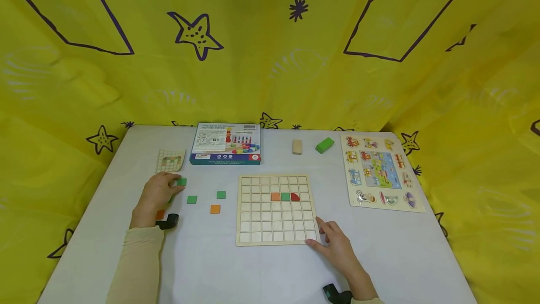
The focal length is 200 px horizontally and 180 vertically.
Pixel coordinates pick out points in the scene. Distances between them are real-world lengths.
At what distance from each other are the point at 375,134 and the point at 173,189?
717 mm

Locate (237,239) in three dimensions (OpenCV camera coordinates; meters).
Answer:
(-0.077, 0.254, 0.522)

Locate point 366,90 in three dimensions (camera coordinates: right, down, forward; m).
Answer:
(0.280, -0.192, 0.561)

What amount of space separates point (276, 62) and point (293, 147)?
31.8cm

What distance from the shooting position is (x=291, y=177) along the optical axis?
63.3 centimetres

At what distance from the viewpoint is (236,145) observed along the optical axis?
65.8 centimetres

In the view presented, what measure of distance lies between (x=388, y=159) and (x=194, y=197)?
646mm

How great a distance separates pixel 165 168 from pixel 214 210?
223 mm

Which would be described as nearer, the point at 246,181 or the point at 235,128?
the point at 246,181

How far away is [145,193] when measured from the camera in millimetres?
494

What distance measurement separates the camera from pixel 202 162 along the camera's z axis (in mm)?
627

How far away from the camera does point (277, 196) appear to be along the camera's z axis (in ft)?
1.950

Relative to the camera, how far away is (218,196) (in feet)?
1.942

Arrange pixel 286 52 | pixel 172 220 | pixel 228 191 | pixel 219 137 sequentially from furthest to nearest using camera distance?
1. pixel 219 137
2. pixel 228 191
3. pixel 172 220
4. pixel 286 52

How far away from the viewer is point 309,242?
1.688 ft

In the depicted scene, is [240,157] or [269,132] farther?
[269,132]

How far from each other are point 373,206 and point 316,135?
317 mm

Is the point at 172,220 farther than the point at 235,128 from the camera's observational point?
No

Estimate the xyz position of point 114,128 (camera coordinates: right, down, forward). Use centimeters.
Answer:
(-51.5, -8.9, 67.4)

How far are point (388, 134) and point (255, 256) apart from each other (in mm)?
653

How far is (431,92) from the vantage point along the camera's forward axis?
0.574 metres

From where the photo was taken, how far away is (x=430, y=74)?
557 millimetres

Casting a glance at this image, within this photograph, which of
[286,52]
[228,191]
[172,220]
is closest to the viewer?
[286,52]
